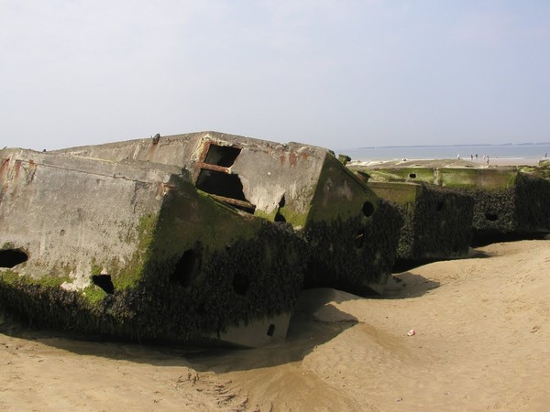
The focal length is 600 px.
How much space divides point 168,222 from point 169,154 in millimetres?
3603

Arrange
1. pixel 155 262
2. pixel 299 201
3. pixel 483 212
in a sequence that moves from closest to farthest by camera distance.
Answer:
1. pixel 155 262
2. pixel 299 201
3. pixel 483 212

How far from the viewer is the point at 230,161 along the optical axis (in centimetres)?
775

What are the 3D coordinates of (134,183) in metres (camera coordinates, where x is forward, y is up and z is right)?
(4.71, 0.18, -1.10)

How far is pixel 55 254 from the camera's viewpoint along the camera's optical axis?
15.6 ft

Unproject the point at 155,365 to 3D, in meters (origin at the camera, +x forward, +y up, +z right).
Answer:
(4.64, -1.23, -0.92)

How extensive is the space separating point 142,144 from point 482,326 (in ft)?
16.9

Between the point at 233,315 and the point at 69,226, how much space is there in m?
1.55

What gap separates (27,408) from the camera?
3475mm

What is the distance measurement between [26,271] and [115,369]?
43.2 inches

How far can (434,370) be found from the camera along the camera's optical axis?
207 inches

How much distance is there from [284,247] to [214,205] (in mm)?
948

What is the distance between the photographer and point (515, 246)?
1195 cm

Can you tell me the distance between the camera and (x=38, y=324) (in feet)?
16.3

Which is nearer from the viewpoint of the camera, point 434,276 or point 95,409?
point 95,409

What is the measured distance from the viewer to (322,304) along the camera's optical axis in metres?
6.83

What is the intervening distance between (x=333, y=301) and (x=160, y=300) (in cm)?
272

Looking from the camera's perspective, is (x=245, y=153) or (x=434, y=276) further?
(x=434, y=276)

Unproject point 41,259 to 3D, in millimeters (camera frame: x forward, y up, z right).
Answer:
(4766, -423, -1840)

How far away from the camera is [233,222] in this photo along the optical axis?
5156 millimetres

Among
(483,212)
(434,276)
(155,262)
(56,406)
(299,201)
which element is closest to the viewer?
(56,406)

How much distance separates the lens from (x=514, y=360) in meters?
5.23

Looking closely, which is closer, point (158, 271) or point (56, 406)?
point (56, 406)
